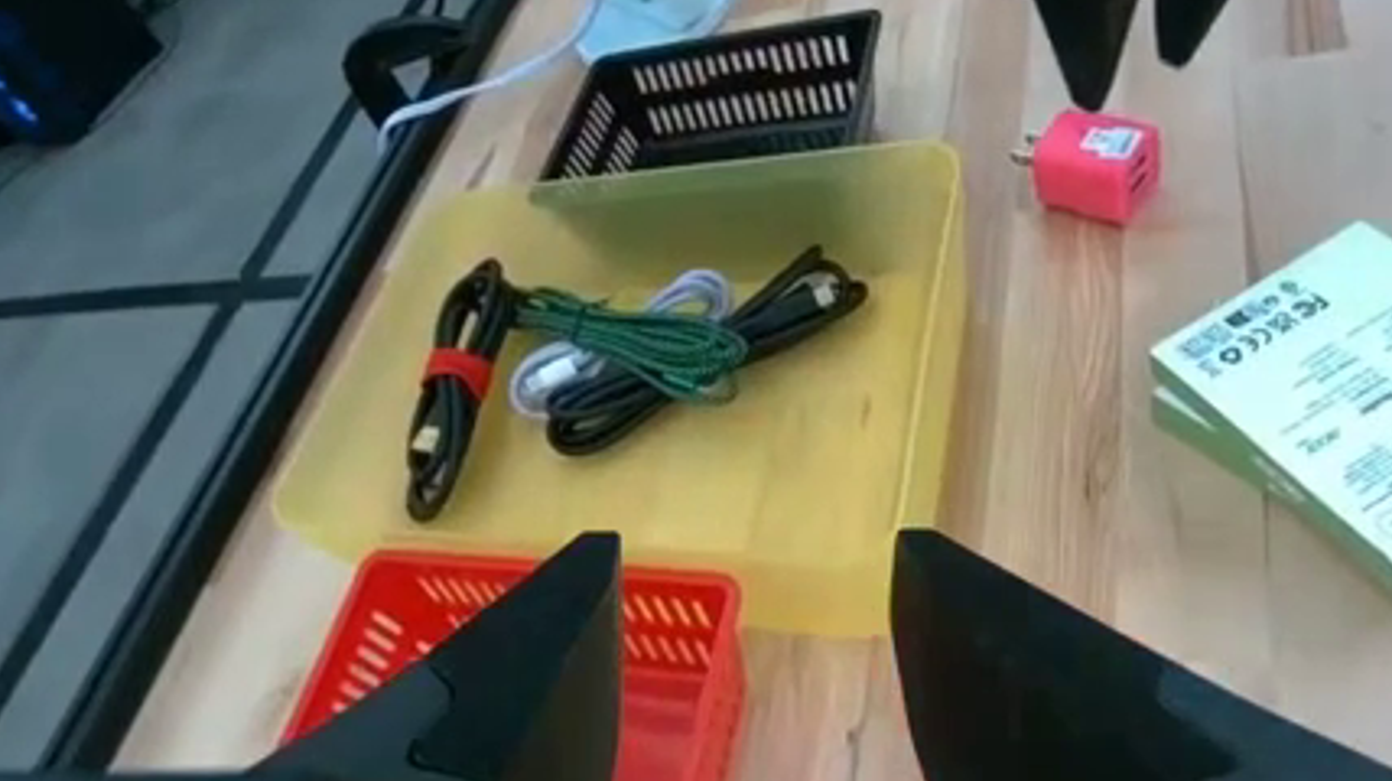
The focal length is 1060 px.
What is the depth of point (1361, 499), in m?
0.296
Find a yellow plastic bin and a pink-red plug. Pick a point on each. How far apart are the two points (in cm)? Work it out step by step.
Yellow plastic bin: at (769, 486), depth ~ 41.3 cm
Pink-red plug: at (1094, 157), depth ~ 41.3 cm
Gap in the image plane ~ 18.2 cm
Depth gap = 41.3 - 41.3 = 0.0 cm
Distance = sqrt(gap in the image plane**2 + depth gap**2) = sqrt(18.2**2 + 0.0**2) = 18.2 cm
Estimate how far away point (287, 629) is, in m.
0.460
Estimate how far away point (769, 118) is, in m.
0.541
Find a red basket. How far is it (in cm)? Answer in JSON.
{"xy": [421, 593], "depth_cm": 39.3}
